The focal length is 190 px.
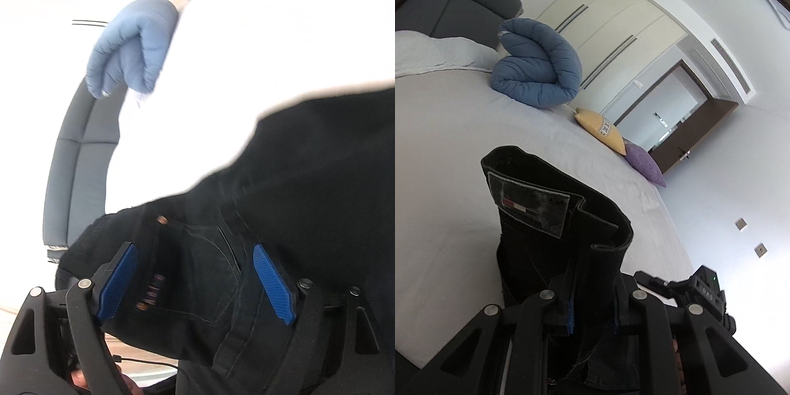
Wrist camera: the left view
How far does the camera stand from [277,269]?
0.083m

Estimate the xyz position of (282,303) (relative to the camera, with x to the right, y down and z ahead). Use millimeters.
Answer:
(38, 47, 68)

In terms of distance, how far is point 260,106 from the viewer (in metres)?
0.192

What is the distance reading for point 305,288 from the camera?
70 mm

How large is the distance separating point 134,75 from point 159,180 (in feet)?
1.809

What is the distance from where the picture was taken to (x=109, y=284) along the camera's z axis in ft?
0.242

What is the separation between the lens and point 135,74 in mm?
678

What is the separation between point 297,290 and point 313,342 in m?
0.031

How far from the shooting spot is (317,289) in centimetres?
6.7

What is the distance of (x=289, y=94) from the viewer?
0.158 meters

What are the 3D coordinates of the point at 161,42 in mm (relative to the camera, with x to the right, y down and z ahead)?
(-138, -585, 524)

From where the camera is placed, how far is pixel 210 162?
11.27 inches

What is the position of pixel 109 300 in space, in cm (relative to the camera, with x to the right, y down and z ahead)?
(-4.0, 4.6, 7.0)

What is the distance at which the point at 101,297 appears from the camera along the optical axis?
65 mm
